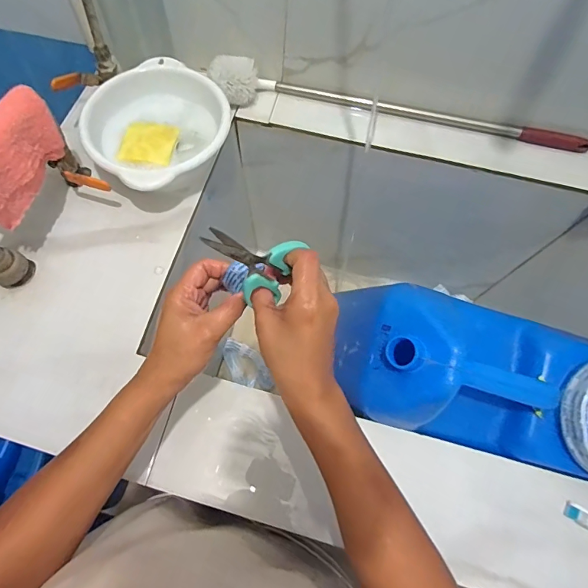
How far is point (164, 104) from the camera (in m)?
0.568
